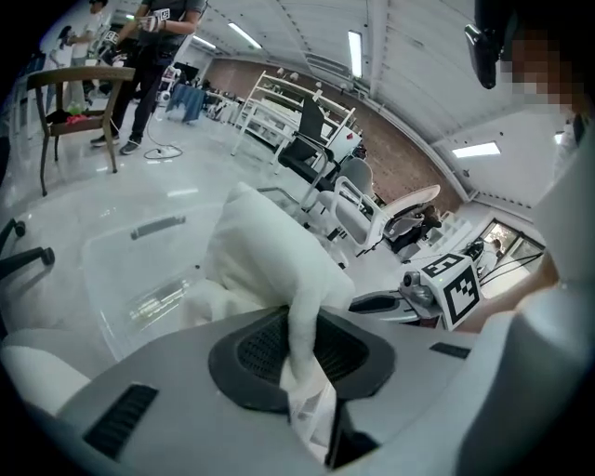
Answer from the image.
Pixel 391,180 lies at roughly 328.4 cm from the camera.
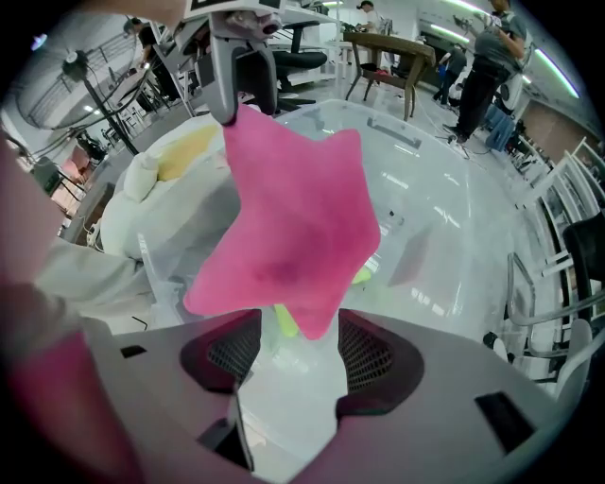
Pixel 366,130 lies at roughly 36.4 cm from the camera.
